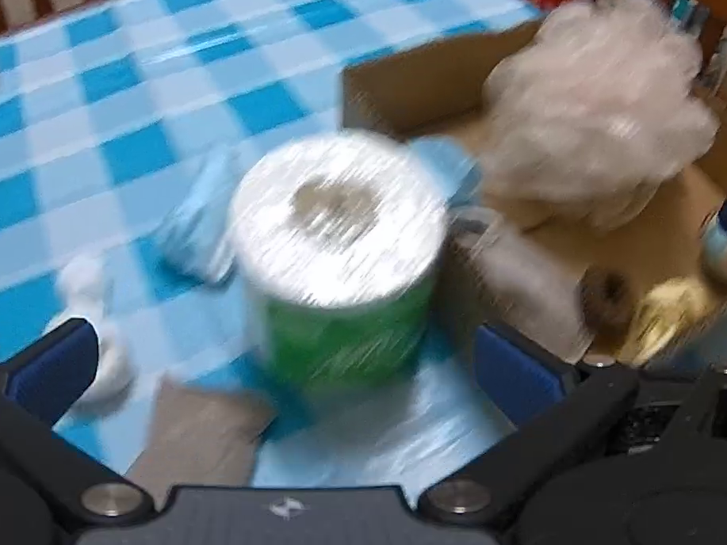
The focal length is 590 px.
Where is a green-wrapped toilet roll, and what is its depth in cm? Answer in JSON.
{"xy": [340, 255], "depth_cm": 25.2}
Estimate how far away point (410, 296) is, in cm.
25.1
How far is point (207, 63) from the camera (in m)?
0.53
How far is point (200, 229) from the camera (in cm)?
35.9
